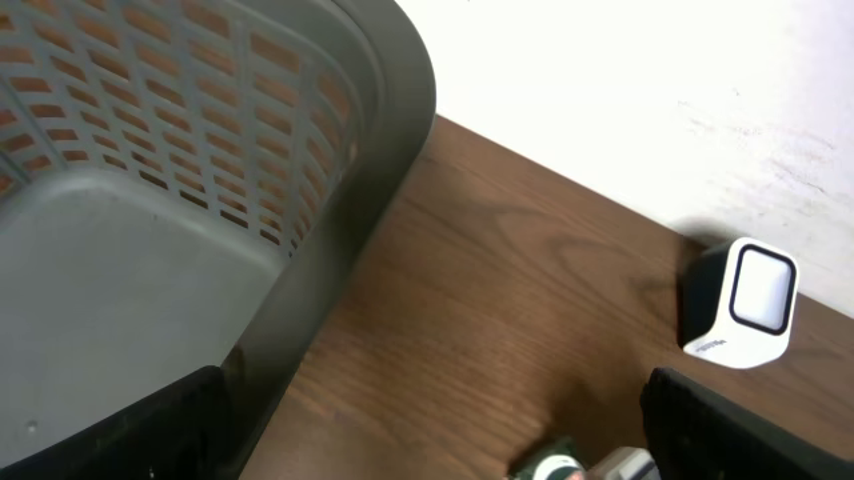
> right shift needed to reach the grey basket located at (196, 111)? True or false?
False
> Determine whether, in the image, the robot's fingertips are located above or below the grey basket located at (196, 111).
Below
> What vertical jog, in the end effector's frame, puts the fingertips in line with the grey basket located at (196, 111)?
Up 3.0 centimeters
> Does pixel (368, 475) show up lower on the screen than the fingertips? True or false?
True
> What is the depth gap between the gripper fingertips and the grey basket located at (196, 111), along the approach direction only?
~18.7 centimeters
